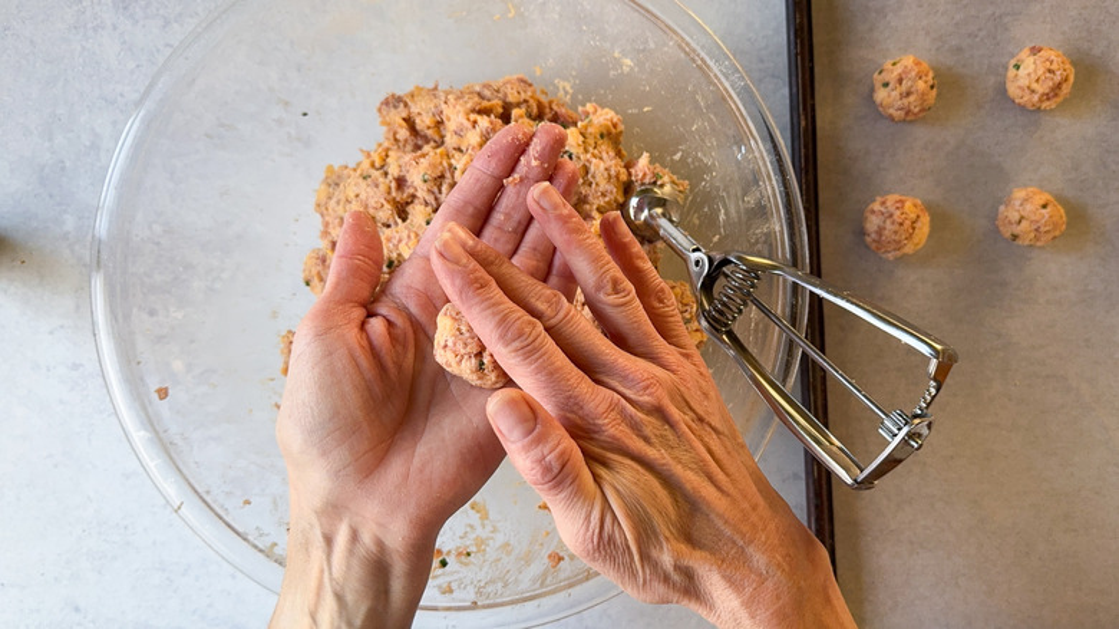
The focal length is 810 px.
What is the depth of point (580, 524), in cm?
29.6
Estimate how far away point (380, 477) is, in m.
0.35
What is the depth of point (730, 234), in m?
0.43
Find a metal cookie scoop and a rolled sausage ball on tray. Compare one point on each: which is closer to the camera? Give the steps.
Metal cookie scoop: at (738, 293), depth ≈ 35.5 cm
Rolled sausage ball on tray: at (895, 226), depth ≈ 43.8 cm
Depths: 35.5 < 43.8
Closer to the camera: metal cookie scoop
